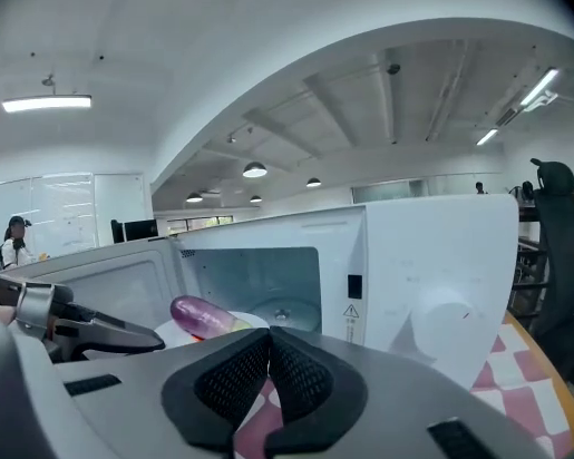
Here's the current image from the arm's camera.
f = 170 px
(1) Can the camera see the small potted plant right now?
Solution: no
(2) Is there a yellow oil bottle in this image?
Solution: no
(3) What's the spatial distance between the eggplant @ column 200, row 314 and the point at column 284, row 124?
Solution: 4.926 m
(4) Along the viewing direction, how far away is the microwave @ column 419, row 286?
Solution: 0.091 m
